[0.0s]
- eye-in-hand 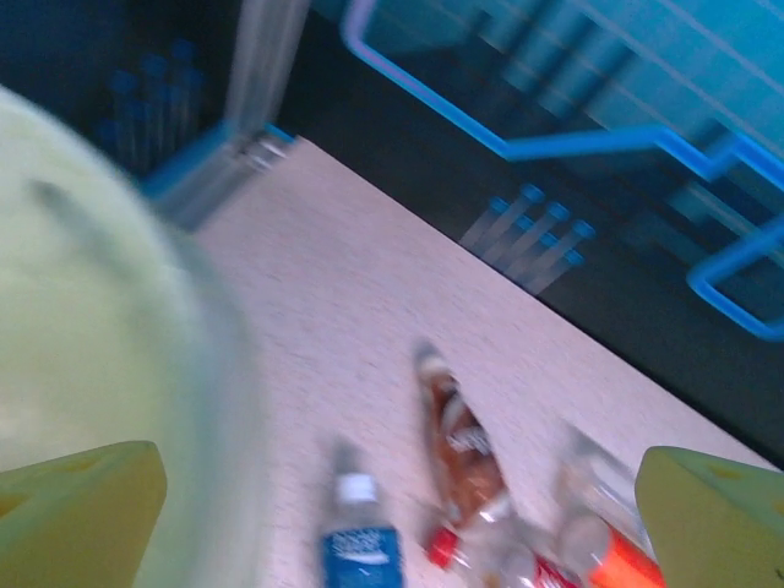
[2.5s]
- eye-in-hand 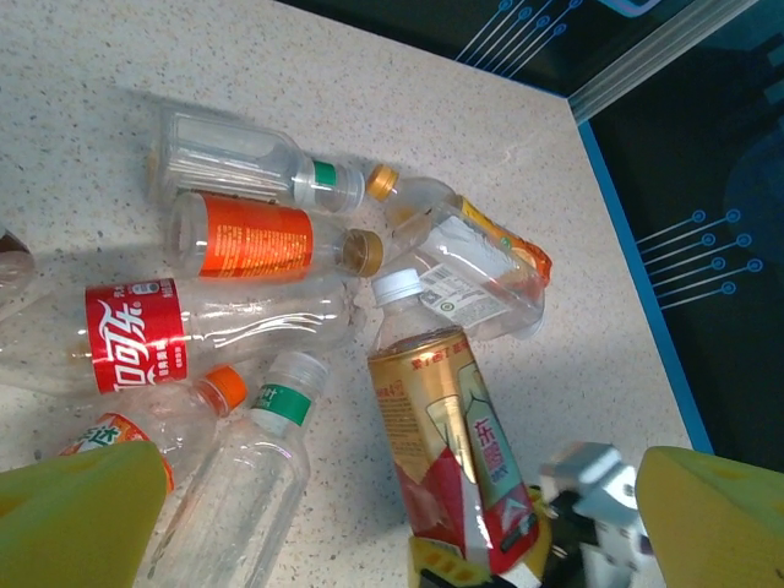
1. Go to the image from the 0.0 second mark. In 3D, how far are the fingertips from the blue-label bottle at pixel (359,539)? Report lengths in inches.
approximately 12 inches
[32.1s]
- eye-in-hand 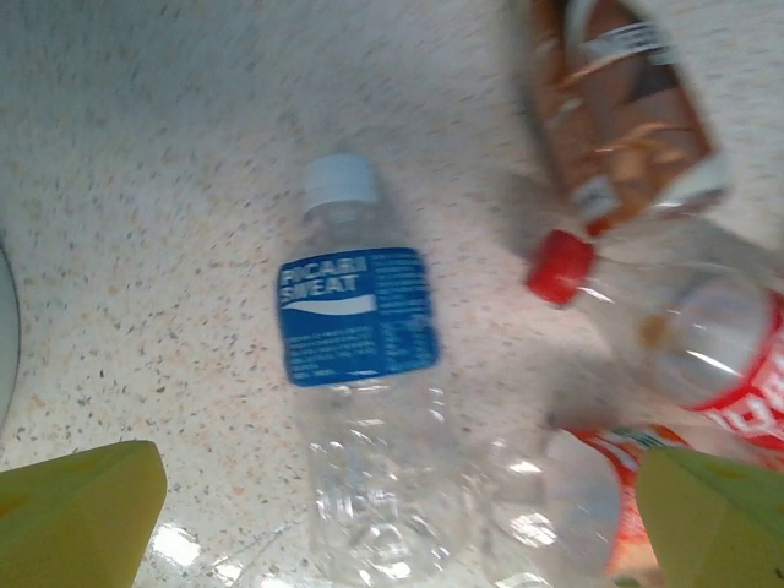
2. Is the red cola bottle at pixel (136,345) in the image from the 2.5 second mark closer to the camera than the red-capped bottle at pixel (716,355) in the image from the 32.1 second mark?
no
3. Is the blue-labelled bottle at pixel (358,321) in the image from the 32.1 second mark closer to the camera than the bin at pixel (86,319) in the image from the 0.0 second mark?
yes
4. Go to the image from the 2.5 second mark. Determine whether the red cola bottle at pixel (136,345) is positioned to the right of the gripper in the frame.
no
